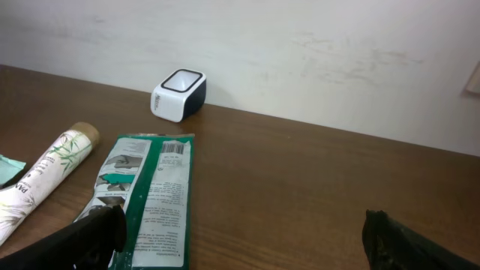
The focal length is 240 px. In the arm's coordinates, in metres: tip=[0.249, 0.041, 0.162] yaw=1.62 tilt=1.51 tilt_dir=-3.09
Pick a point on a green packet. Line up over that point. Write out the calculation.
Green packet: at (144, 178)
Spot straight below the gripper: below the picture
Offset right in the picture ≈ -0.119 m
Offset up in the picture ≈ 0.201 m
Picture right, in the arm's axes = (cos(yaw), sin(yaw)) = (cos(1.62), sin(1.62)) = (-0.049, 0.999)
Picture up, in the arm's axes = (-sin(yaw), cos(yaw)) = (-0.999, -0.049)
Move = offset right × picture right + offset up × picture up = -0.119 × (-0.049, 0.999) + 0.201 × (-0.999, -0.049) = (-0.195, -0.129) m
Goal = tip + move = (0.249, 0.041) + (-0.195, -0.129) = (0.054, -0.088) m
Distance to move = √((-0.195)² + (-0.129)²) = 0.234 m
Already lined up (within 0.02 m)? 0.234 ≥ 0.02, so no
